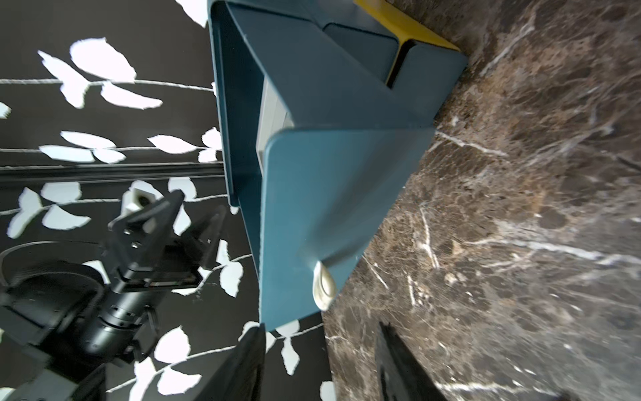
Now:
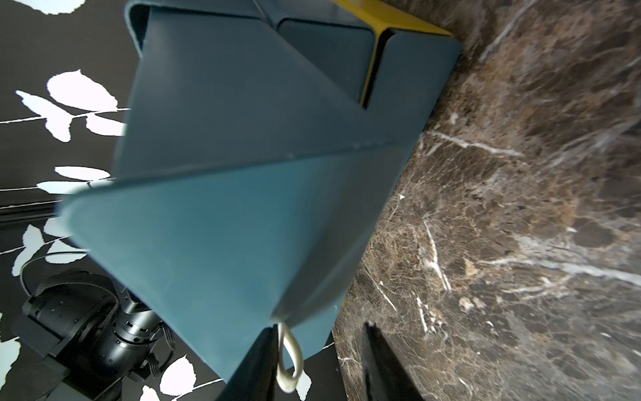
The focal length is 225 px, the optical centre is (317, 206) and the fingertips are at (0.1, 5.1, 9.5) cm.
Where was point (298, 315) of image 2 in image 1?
[331, 259]
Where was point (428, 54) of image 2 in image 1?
[440, 64]
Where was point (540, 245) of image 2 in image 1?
[514, 227]
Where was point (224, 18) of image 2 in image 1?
[287, 20]
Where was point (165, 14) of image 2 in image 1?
[240, 10]
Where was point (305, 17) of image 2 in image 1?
[346, 23]
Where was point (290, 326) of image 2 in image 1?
[326, 266]
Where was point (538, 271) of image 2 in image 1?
[510, 249]
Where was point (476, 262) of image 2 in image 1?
[462, 243]
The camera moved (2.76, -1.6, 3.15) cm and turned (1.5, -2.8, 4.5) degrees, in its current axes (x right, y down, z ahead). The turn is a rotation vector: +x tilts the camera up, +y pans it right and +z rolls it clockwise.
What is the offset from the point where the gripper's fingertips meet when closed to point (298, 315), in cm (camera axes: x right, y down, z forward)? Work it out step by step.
Match in image 1: (331, 259)
Lens distortion: small
Corrected for the turn = (331, 259) rotated by (-1.5, 2.8, -4.5) degrees = (347, 264)
Disparity in y = 264 − 315 = -51 px
Pixels from centre = 264 − 206 = 58 px
Depth = (focal length × move down − pixels from centre × move ahead) / disparity = (225 × (-1.6) − 58 × 3.15) / (-51) = (-360 − 182.7) / (-51) = -542.7 / (-51) = 10.6 cm
Right of the camera ≈ -0.9 cm
Down from the camera ≈ 4.8 cm
Offset = (right, down, depth) − fingertips = (-0.9, 4.8, 10.6) − (0.1, 5.1, 9.5) = (-1.0, -0.3, 1.1) cm
Between the fingers? maybe
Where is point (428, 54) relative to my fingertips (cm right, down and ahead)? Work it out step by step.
Match in image 1: (440, 64)
Lens distortion: small, but non-square pixels can throw off triangulation
Depth by eye ≈ 17.1 cm
Right of the camera ≈ 8.5 cm
Down from the camera ≈ -10.8 cm
Offset = (right, down, depth) − fingertips = (8.5, -10.8, 17.1) − (0.1, 5.1, 9.5) = (8.4, -15.9, 7.6) cm
Between the fingers? no
